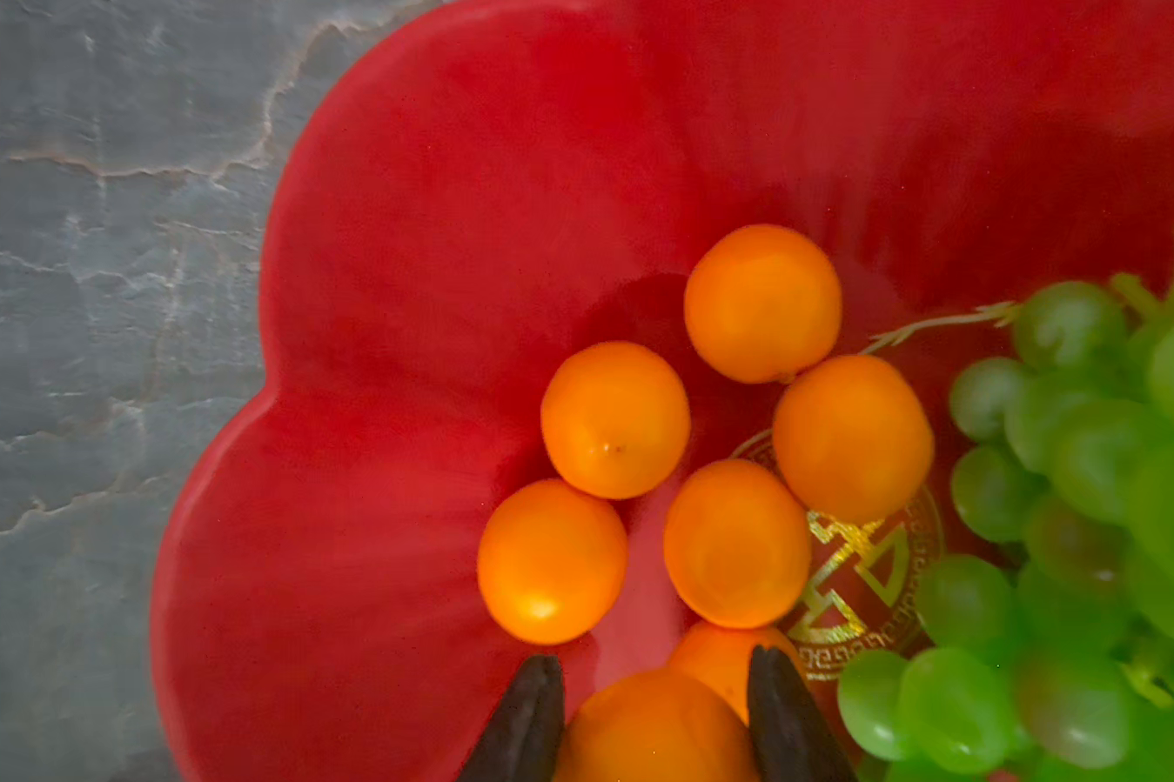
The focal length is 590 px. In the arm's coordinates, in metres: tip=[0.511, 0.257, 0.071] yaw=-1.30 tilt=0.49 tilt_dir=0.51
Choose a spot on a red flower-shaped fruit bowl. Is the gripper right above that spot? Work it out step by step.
Red flower-shaped fruit bowl: at (467, 190)
Where the gripper would land: (644, 683)
Offset right in the image ≈ -0.038 m
Offset up in the image ≈ 0.080 m
Image right, in the arm's axes = (cos(yaw), sin(yaw)) = (cos(-1.30), sin(-1.30)) = (0.267, -0.964)
Image up, in the arm's axes = (-sin(yaw), cos(yaw)) = (0.964, 0.267)
Move = offset right × image right + offset up × image up = -0.038 × (0.267, -0.964) + 0.080 × (0.964, 0.267) = (0.067, 0.058) m
Goal = tip + move = (0.511, 0.257) + (0.067, 0.058) = (0.578, 0.315) m
Length of the move = √(0.067² + 0.058²) = 0.089 m
Lined up (within 0.02 m)? 0.089 ≥ 0.02, so no
